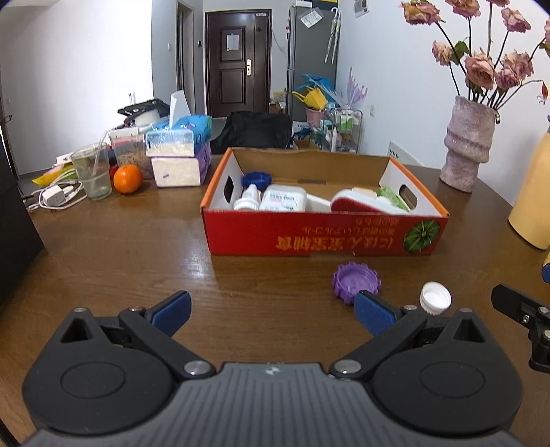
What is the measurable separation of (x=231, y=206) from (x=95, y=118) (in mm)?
3023

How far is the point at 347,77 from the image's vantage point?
2.180 metres

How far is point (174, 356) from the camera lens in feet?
0.207

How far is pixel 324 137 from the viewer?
7.180 ft

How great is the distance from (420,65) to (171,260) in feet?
4.814

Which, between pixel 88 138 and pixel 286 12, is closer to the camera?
pixel 88 138

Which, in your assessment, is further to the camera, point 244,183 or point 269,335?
point 244,183

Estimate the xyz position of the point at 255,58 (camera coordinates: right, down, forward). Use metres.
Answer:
(-0.317, -3.015, 3.798)

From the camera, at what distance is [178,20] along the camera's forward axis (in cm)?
248.0

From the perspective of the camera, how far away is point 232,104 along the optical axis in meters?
4.293

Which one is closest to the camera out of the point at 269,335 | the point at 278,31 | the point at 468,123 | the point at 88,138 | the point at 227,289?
the point at 269,335

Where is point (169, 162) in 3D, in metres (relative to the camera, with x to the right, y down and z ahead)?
(-0.199, -0.130, 0.454)

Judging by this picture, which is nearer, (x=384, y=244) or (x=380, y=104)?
(x=384, y=244)

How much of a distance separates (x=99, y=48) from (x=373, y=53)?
2745 mm

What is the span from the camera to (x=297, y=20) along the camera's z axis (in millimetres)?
2166

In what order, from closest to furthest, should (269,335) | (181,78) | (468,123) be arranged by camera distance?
(269,335) < (468,123) < (181,78)

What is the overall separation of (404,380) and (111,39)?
3199 mm

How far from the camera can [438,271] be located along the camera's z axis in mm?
309

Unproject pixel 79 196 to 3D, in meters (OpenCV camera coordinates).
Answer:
(-0.447, -0.077, 0.465)

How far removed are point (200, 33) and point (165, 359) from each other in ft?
15.905

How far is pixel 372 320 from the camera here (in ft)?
0.378

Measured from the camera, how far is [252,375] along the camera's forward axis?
2.18 inches

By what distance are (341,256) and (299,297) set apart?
0.092 meters
